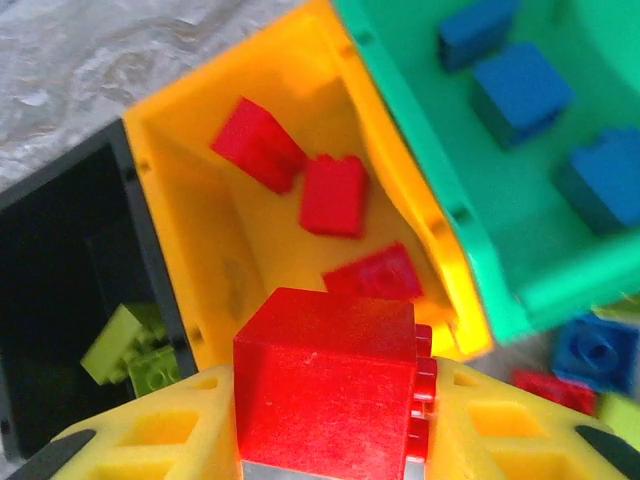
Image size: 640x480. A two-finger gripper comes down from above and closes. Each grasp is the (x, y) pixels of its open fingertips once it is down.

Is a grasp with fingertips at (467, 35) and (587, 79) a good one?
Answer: No

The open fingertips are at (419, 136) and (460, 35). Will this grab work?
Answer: No

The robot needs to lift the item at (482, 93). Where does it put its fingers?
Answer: [[455, 85], [579, 128]]

